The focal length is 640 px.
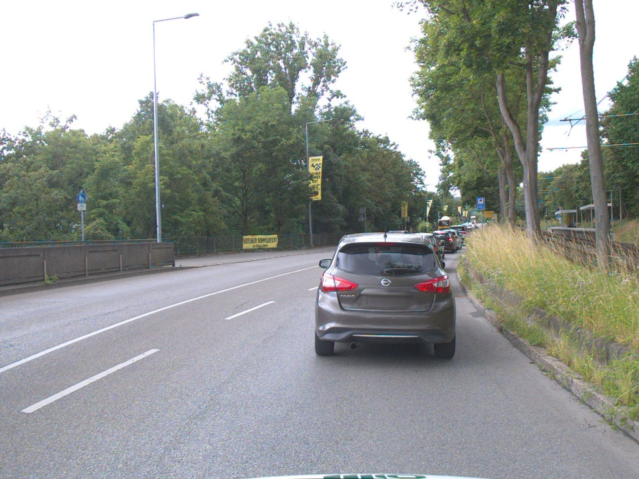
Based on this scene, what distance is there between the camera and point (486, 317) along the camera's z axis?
1175 centimetres

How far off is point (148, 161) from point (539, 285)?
3217 cm

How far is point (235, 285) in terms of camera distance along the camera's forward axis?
60.7 ft

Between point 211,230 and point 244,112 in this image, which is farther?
point 244,112

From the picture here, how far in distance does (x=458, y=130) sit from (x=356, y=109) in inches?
1591

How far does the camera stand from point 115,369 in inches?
288

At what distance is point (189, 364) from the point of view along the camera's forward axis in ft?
24.8

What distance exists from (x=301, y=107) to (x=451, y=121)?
105ft

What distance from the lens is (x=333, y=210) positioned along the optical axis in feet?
198

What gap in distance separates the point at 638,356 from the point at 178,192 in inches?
1447

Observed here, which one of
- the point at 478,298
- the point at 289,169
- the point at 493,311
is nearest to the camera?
the point at 493,311

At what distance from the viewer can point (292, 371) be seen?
24.6 ft

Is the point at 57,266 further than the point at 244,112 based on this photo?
No

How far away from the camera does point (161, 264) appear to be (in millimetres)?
24824

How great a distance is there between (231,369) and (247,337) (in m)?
2.16

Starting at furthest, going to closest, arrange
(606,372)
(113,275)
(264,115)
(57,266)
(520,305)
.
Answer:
1. (264,115)
2. (113,275)
3. (57,266)
4. (520,305)
5. (606,372)

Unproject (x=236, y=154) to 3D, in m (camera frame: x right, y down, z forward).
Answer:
(-6.44, -6.33, 50.43)

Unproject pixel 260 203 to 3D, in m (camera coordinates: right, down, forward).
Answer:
(-4.70, -2.74, 52.04)

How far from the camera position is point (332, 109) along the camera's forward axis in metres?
73.0

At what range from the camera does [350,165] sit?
68.6 metres

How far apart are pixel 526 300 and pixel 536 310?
0.56 meters

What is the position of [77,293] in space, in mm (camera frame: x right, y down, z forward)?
(-5940, 1262, 16078)

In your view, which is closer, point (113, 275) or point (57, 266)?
point (57, 266)
